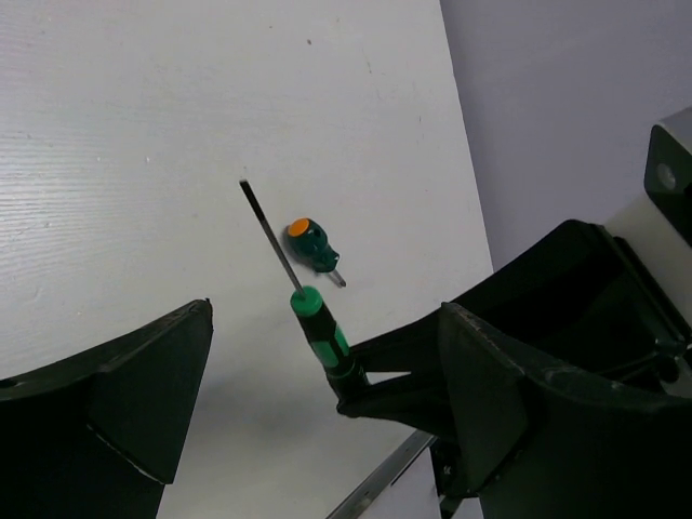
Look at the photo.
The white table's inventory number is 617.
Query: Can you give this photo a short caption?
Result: Robot gripper working above a white table
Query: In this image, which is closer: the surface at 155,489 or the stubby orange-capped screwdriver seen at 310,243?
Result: the surface at 155,489
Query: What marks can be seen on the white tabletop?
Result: Faint grain lines and small dark specks
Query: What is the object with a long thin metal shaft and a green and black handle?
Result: It is a screwdriver.
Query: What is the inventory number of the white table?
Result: The white table's inventory number is 617.
